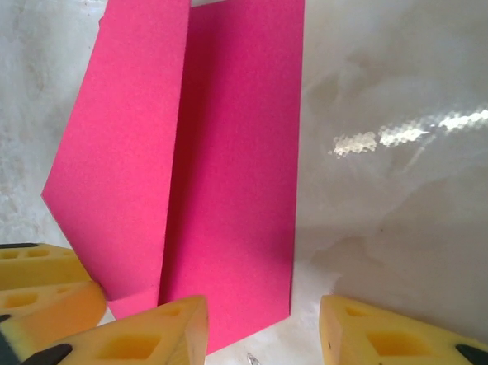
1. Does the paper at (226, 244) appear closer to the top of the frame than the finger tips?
yes
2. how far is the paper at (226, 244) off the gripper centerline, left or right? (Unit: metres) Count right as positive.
-0.013
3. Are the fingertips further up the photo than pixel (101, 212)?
no
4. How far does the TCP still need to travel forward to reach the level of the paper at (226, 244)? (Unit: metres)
0.023
